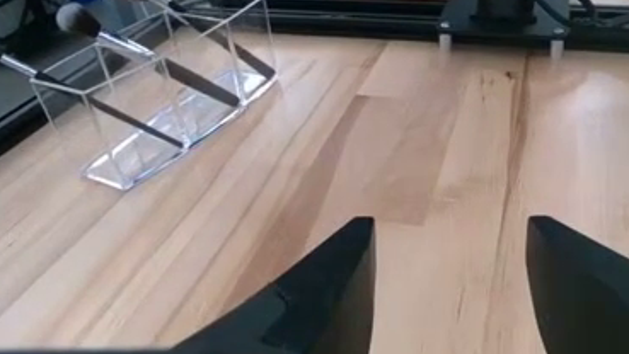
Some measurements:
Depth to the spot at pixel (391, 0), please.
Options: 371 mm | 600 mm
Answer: 600 mm
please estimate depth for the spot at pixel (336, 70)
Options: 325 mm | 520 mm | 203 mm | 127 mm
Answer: 520 mm
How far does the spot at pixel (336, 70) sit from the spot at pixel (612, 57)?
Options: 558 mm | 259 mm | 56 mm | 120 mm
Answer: 259 mm
